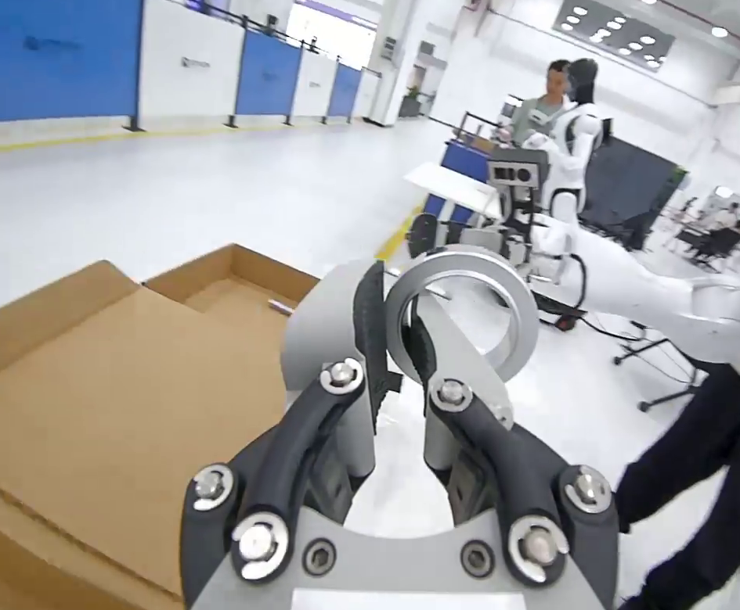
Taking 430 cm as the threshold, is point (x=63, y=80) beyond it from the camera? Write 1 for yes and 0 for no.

0

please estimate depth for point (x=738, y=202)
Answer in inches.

188.4 in

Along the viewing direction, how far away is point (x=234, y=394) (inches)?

16.7 in

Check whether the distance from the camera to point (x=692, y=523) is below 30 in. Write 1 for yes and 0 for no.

0

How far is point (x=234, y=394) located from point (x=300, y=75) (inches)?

232.0 in

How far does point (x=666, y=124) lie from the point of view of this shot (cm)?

559.7 cm

